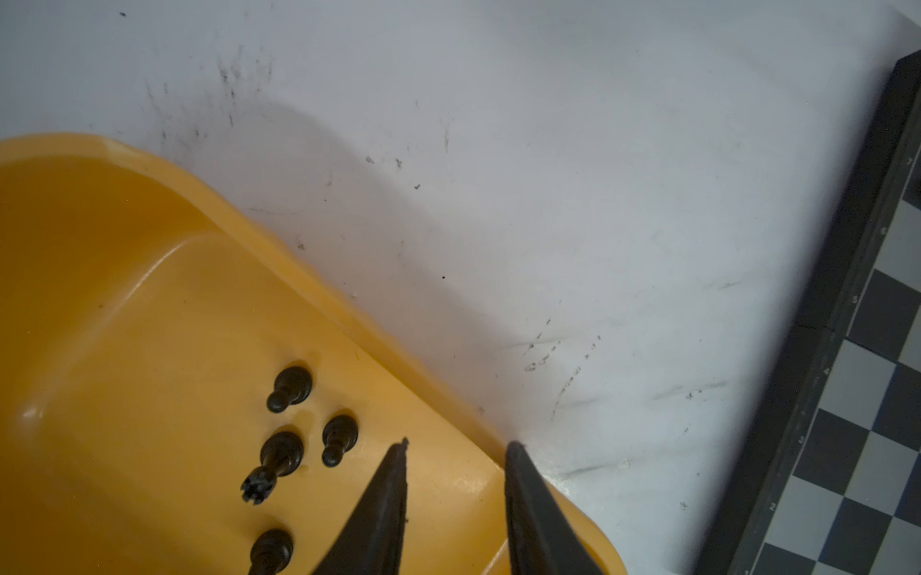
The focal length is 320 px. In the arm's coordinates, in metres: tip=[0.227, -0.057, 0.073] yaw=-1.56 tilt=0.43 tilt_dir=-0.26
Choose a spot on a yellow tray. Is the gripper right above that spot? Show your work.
Yellow tray: pixel (161, 306)
Going straight down, the gripper lands at: (437, 383)
Gap right in the picture ≈ -0.118 m
Gap up in the picture ≈ 0.038 m
Picture right, in the arm's axes = (cos(yaw), sin(yaw)) = (cos(-1.56), sin(-1.56)) = (0.011, -1.000)
Picture up, in the arm's axes = (-sin(yaw), cos(yaw)) = (1.000, 0.011)
Move = gap right × picture right + gap up × picture up = -0.118 × (0.011, -1.000) + 0.038 × (1.000, 0.011) = (0.037, 0.118) m
Goal = tip + move = (0.227, -0.057) + (0.037, 0.118) = (0.264, 0.061) m
Length of the move = √(0.037² + 0.118²) = 0.124 m
Lined up (within 0.02 m)? 0.124 ≥ 0.02, so no
